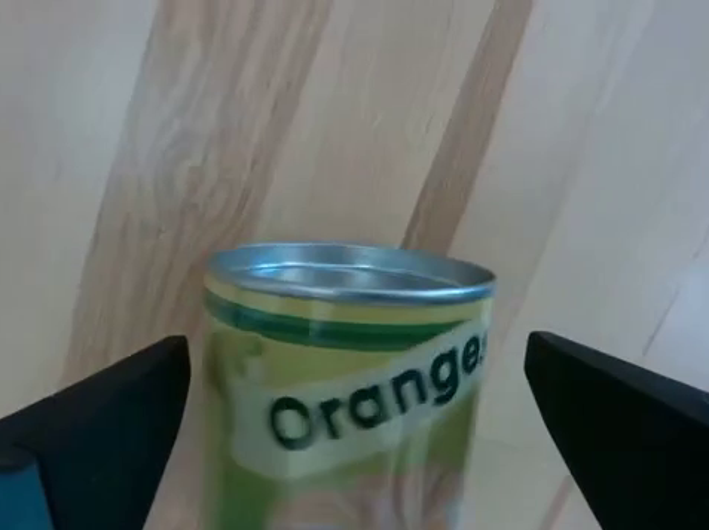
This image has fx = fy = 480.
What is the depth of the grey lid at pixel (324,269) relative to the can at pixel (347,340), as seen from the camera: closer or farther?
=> farther
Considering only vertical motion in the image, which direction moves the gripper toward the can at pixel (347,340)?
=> up
